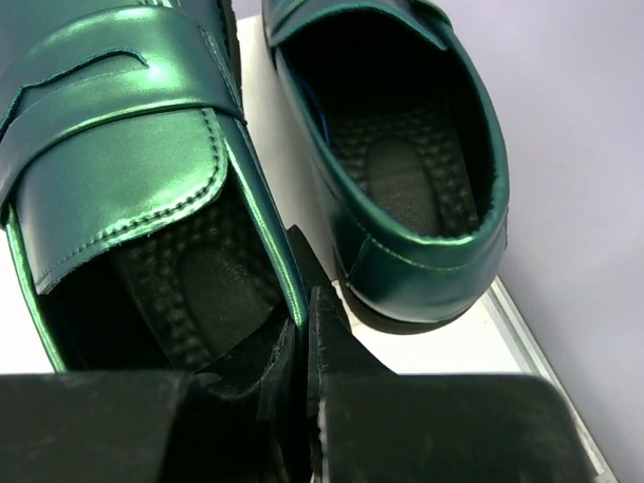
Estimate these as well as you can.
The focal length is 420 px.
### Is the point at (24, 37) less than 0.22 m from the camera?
yes

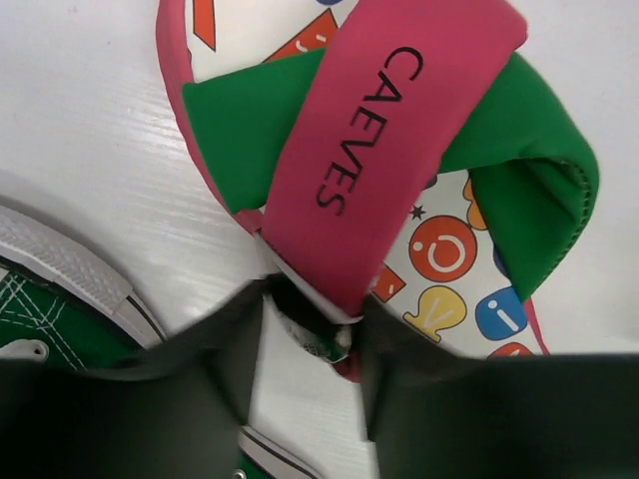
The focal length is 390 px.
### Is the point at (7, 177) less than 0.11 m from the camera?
no

